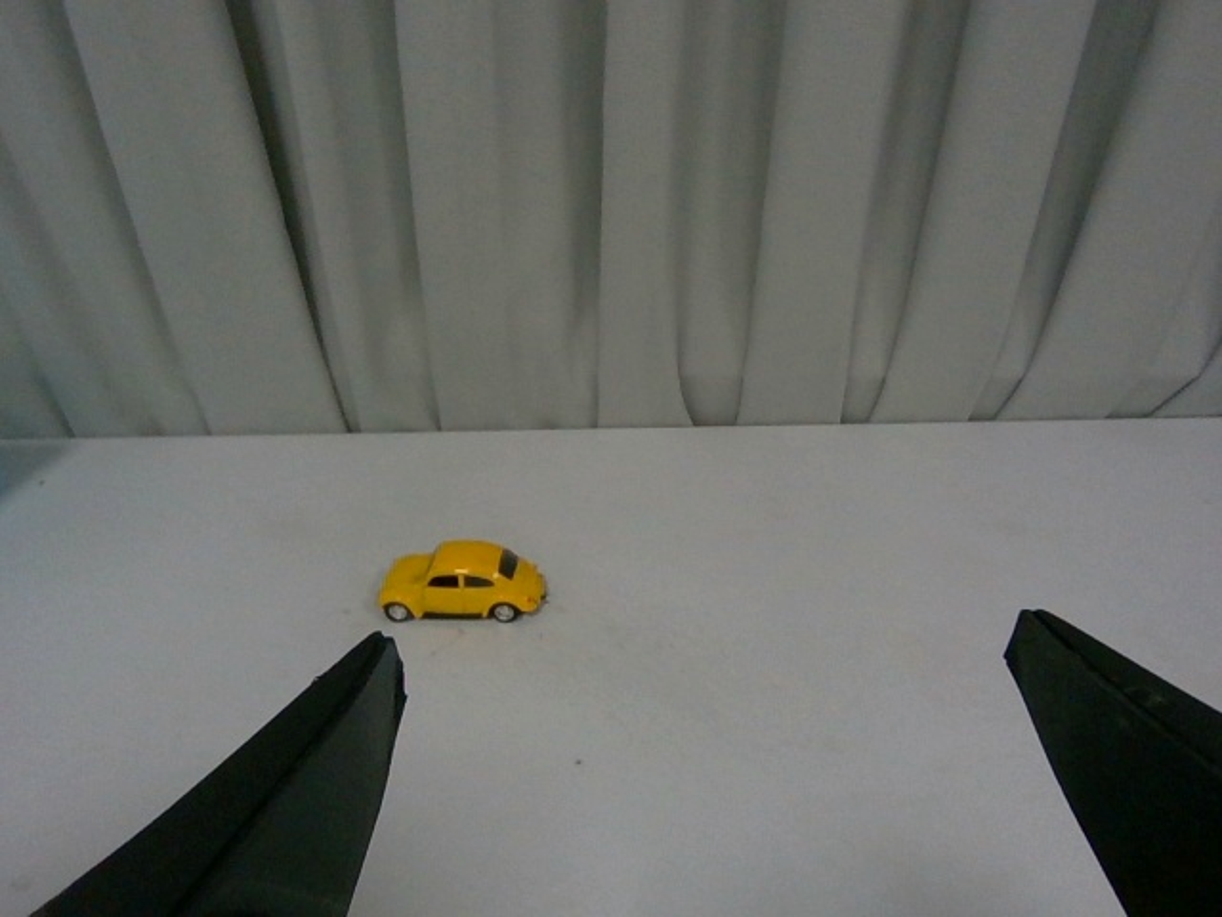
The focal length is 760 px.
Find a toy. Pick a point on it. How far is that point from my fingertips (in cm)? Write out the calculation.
Where the fingertips would meet: pixel (671, 638), depth ~ 10.0 cm
Toy: pixel (468, 577), depth ~ 45.6 cm
Ahead = object depth - fingertip depth = 45.6 - 10.0 = 35.6 cm
Right of the fingertips ~ -9.3 cm
Down from the fingertips ~ 4.3 cm
Straight-line distance = sqrt(ahead**2 + right**2 + down**2) = sqrt(35.6**2 + (-9.3)**2 + 4.3**2) = 37.0 cm
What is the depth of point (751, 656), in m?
0.46
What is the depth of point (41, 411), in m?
0.65
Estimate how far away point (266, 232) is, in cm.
56.8
